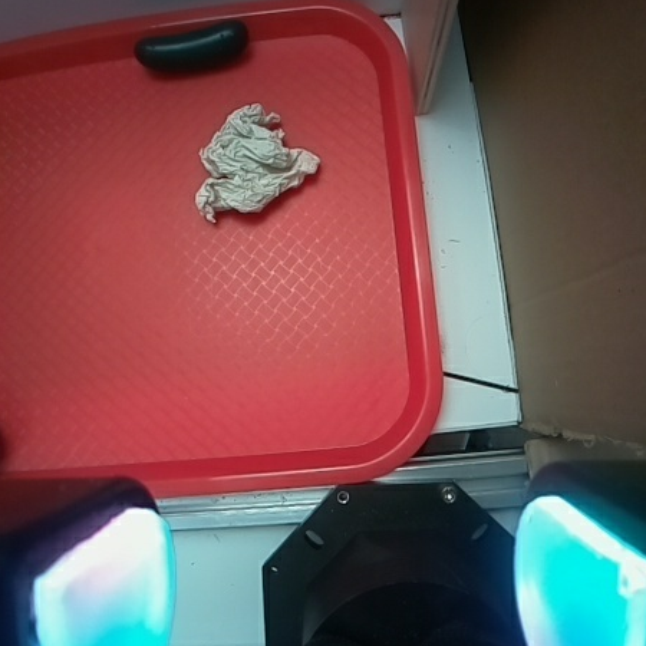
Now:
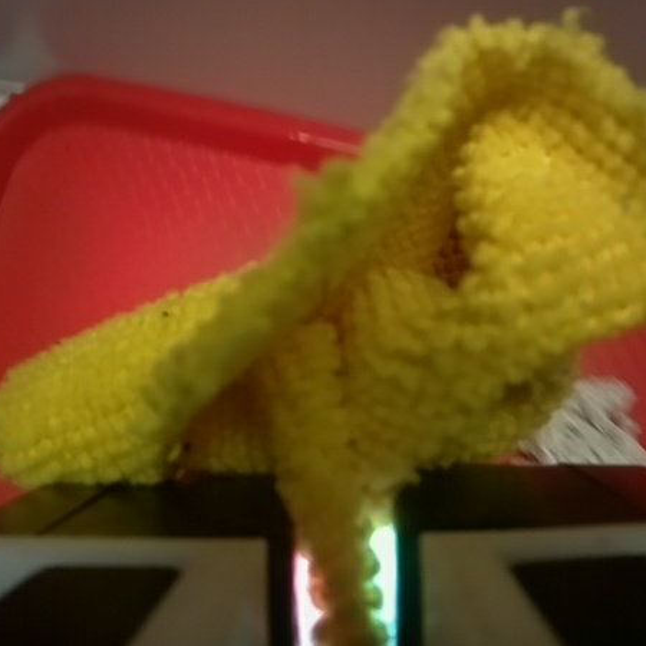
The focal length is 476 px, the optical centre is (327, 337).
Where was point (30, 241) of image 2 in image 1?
out of view
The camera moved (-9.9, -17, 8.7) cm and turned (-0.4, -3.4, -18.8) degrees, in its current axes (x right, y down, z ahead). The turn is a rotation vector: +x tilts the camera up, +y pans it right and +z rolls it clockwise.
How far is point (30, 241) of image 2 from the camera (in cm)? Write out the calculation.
In image 1: out of view, so can't triangulate
Estimated depth ≈ 23.0 cm
